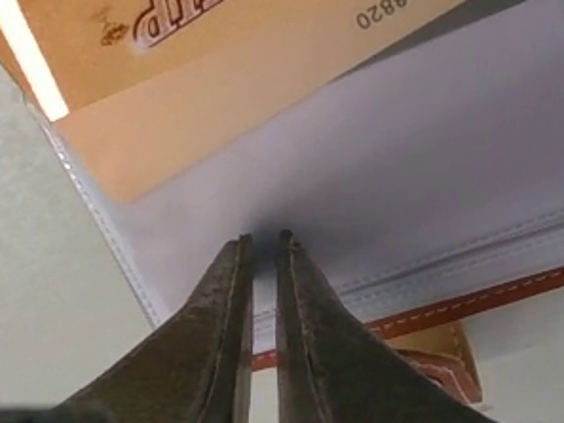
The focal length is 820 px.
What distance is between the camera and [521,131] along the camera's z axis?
5.44 inches

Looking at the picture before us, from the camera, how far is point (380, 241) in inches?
5.91

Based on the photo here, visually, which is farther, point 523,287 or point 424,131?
point 523,287

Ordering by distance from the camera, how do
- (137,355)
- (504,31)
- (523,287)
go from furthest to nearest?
(523,287)
(504,31)
(137,355)

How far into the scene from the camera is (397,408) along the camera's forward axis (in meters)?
0.077

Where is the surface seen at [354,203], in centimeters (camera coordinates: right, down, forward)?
(1.3, -0.2, 14.7)

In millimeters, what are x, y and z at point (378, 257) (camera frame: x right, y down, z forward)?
(18, 8, 152)

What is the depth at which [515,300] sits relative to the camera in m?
0.170

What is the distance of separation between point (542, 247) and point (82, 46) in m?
0.089

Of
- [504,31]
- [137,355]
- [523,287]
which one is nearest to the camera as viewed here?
[137,355]

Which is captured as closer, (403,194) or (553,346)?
(403,194)

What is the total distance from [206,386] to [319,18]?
68mm

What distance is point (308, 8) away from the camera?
129 millimetres

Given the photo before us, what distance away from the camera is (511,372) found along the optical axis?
18.5 centimetres

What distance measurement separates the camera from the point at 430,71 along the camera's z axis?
0.134m

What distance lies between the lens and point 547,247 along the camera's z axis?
151 mm

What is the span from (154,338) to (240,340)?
0.011 m

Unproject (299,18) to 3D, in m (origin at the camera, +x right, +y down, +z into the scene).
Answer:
(0.003, -0.031, 0.130)

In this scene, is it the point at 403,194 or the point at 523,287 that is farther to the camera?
the point at 523,287

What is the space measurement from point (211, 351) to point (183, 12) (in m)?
0.061

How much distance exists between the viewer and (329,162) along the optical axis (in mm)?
143

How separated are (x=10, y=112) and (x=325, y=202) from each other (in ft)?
0.220
